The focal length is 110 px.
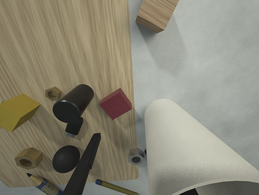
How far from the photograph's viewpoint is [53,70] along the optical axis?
0.464 ft

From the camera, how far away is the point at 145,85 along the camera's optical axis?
0.153 metres

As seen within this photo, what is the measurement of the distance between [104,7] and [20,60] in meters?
0.120

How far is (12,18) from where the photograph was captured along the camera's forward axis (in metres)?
0.118

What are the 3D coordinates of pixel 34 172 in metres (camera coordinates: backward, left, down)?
(-0.225, 0.194, 0.151)

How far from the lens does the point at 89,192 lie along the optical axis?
0.260m

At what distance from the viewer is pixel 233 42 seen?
0.132 m

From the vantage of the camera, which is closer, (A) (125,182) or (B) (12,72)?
(B) (12,72)

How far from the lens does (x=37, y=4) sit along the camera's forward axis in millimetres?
114

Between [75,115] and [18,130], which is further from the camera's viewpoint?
[18,130]

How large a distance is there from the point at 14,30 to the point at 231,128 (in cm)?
33.4

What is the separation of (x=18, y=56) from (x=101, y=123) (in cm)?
13.5

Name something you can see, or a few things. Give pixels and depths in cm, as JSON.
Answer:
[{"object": "plug", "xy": [74, 128], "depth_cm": 17.1}, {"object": "nut", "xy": [135, 153], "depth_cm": 19.1}, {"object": "cylinder", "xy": [73, 104], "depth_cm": 10.5}, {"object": "ball", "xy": [66, 159], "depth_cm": 16.5}, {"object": "block", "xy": [116, 104], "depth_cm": 14.4}, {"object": "cube", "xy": [156, 13], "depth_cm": 9.7}]

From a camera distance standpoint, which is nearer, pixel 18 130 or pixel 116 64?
pixel 116 64

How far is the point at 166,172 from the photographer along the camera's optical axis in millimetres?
70

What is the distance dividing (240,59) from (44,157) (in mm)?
348

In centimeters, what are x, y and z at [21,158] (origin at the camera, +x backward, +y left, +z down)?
(-18.3, 17.9, 10.1)

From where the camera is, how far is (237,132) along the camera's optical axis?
0.192 metres
